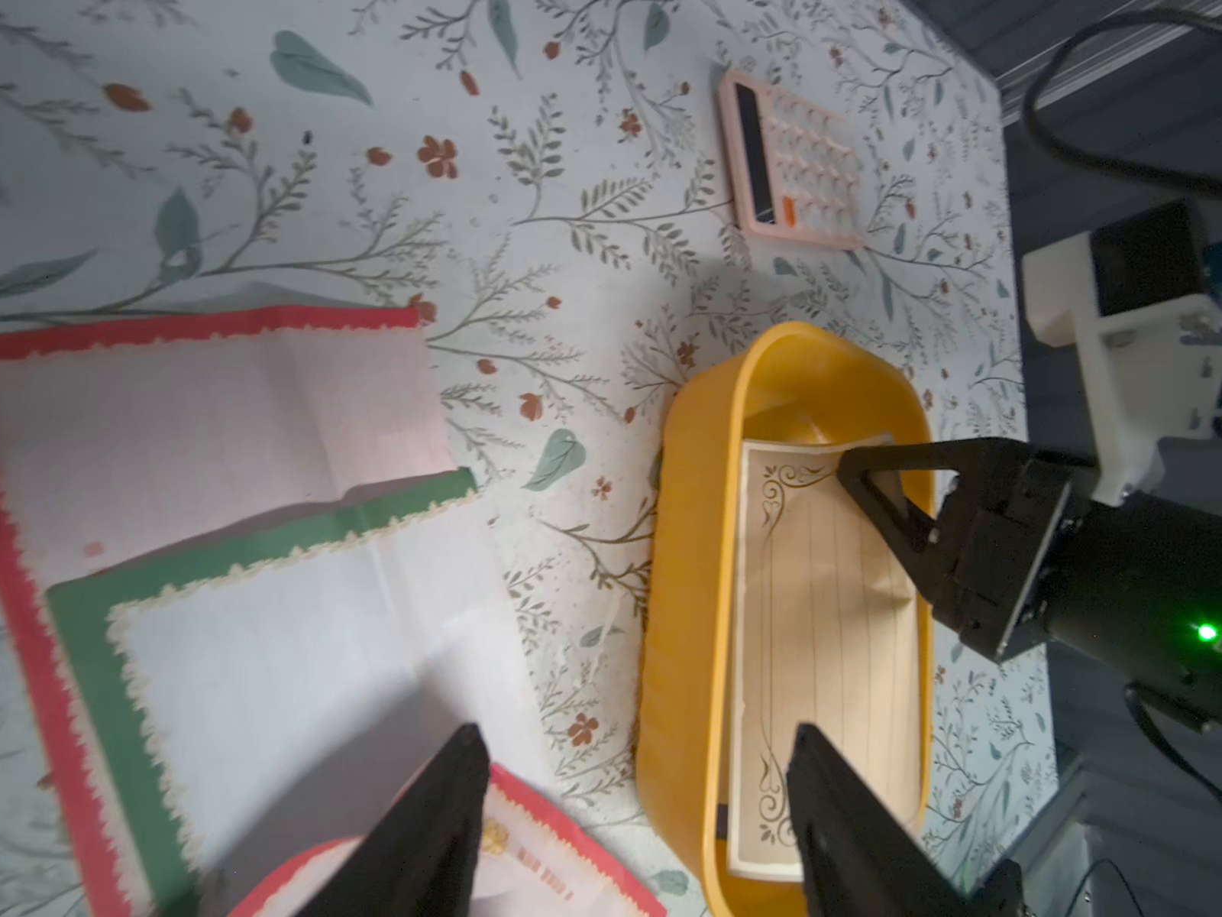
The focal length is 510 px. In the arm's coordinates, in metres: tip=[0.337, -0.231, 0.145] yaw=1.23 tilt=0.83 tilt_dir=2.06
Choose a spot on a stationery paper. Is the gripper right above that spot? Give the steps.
Stationery paper: pixel (276, 663)
Going straight down, the gripper lands at: (444, 634)
Error right in the image ≈ -0.051 m
Error up in the image ≈ -0.002 m
Image right, in the arm's axes = (cos(yaw), sin(yaw)) = (cos(1.23), sin(1.23)) = (0.334, 0.942)
Image up, in the arm's axes = (-sin(yaw), cos(yaw)) = (-0.942, 0.334)
Move = error right × image right + error up × image up = -0.051 × (0.334, 0.942) + (-0.002) × (-0.942, 0.334) = (-0.015, -0.049) m
New position = tip + move = (0.337, -0.231) + (-0.015, -0.049) = (0.322, -0.280) m
Distance to move = √((-0.015)² + (-0.049)²) = 0.051 m
Lined up (within 0.02 m)? 0.051 ≥ 0.02, so no
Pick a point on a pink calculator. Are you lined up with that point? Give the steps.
Pink calculator: pixel (790, 144)
Going straight down, the gripper lands at: (444, 634)
Error right in the image ≈ 0.192 m
Error up in the image ≈ 0.252 m
Image right, in the arm's axes = (cos(yaw), sin(yaw)) = (cos(1.23), sin(1.23)) = (0.334, 0.942)
Image up, in the arm's axes = (-sin(yaw), cos(yaw)) = (-0.942, 0.334)
Move = error right × image right + error up × image up = 0.192 × (0.334, 0.942) + 0.252 × (-0.942, 0.334) = (-0.173, 0.265) m
New position = tip + move = (0.337, -0.231) + (-0.173, 0.265) = (0.164, 0.034) m
Distance to move = √((-0.173)² + 0.265²) = 0.316 m
Lined up (within 0.02 m)? 0.316 ≥ 0.02, so no
